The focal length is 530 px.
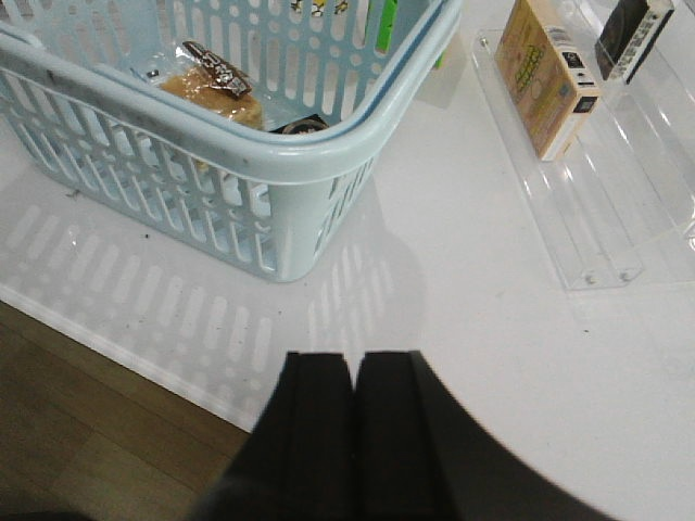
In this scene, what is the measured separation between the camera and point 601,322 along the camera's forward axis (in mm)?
432

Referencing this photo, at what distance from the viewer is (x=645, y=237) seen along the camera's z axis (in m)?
0.487

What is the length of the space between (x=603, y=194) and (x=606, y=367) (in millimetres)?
178

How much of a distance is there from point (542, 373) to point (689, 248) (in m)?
0.205

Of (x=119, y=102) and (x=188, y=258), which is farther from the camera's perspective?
(x=188, y=258)

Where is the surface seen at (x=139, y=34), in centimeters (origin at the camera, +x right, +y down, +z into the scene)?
(-19.0, -19.8, 50.1)

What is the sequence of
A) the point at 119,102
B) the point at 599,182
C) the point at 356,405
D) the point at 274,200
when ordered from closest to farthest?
the point at 356,405 → the point at 119,102 → the point at 274,200 → the point at 599,182

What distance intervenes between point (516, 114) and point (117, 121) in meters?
0.414

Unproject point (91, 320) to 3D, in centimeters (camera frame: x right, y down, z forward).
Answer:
(-18.2, 5.3, 38.9)

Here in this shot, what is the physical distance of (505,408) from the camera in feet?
1.266

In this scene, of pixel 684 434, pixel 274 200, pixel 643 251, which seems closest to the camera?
pixel 274 200

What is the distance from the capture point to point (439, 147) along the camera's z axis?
0.524m

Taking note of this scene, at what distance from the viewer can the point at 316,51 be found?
447 millimetres

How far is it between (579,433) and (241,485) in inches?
14.54

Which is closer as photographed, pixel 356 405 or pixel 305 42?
pixel 356 405

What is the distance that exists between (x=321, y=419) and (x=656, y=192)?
0.529 metres

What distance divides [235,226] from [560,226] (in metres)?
0.292

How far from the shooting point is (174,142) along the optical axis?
264 mm

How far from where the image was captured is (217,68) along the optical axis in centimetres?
45.3

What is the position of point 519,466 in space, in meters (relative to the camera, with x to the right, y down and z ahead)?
(0.024, 0.031, 0.075)

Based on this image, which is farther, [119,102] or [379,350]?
[379,350]

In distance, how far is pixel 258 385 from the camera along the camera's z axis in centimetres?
37.6

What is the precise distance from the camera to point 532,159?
1.725 feet
